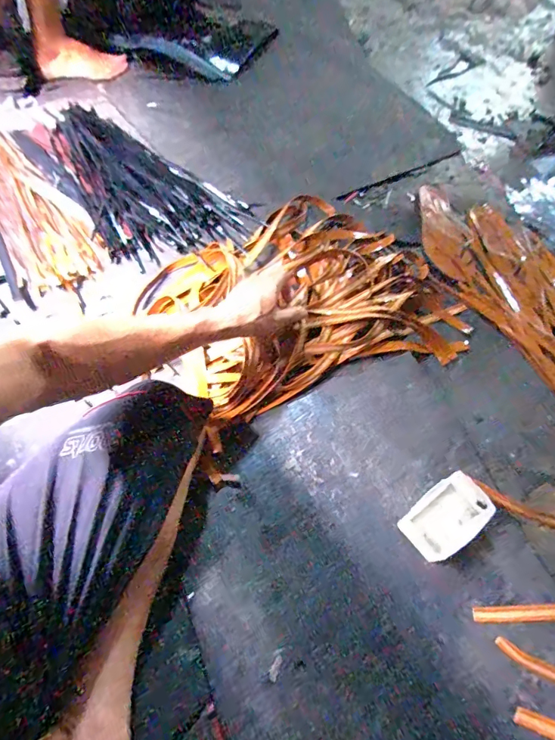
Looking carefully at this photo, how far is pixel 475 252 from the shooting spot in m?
0.836

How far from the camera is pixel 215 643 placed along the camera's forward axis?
1.616ft

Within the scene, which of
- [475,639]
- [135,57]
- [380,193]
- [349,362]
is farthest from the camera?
[135,57]

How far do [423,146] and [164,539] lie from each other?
101.0 cm

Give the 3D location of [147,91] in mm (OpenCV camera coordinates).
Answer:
(-351, -750, 1139)

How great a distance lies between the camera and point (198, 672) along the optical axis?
0.478 metres

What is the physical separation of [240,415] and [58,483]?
24.7cm

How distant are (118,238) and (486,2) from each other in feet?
5.015

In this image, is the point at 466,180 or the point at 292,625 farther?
the point at 466,180

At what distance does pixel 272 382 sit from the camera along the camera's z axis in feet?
2.056

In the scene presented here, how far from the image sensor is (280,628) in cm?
50.4

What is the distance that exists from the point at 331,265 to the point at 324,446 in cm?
31.3

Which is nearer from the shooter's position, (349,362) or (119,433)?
(119,433)

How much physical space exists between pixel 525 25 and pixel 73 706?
195.5 cm

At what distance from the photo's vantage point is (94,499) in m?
0.483

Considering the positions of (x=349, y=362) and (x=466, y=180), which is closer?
(x=349, y=362)

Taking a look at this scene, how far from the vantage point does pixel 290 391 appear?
24.94 inches

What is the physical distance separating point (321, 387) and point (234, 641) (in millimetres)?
348

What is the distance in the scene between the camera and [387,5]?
1369 millimetres

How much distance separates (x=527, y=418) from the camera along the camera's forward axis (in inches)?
26.42

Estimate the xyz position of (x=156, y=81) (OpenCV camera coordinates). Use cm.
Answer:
(-32.5, -77.1, 113.2)

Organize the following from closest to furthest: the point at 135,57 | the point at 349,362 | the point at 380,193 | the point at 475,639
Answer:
1. the point at 475,639
2. the point at 349,362
3. the point at 380,193
4. the point at 135,57

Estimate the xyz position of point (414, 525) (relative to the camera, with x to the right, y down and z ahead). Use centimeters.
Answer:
(17.3, 19.6, 53.3)
